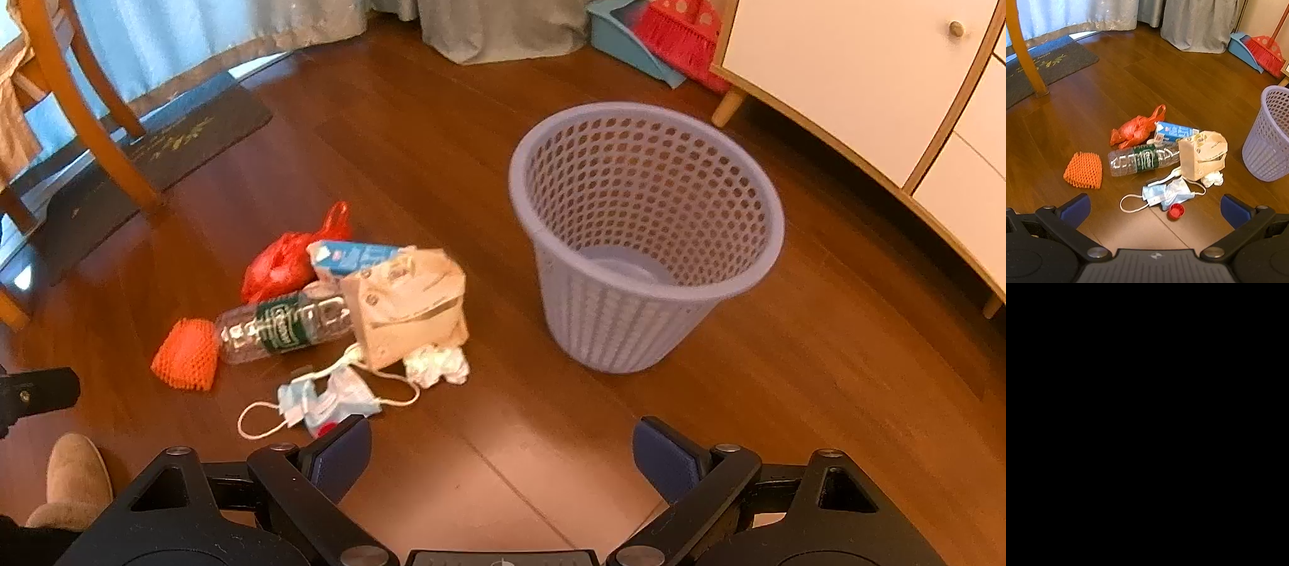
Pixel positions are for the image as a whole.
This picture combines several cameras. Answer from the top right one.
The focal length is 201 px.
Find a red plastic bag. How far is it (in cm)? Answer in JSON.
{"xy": [1134, 132], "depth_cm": 52.0}
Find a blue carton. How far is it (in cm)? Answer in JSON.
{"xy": [1177, 132], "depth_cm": 53.0}
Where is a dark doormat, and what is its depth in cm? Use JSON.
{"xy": [1009, 90], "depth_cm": 61.4}
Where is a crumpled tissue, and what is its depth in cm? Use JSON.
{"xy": [1212, 179], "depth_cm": 50.4}
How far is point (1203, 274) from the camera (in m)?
0.05
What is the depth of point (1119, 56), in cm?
80.0
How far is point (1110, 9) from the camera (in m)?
0.84
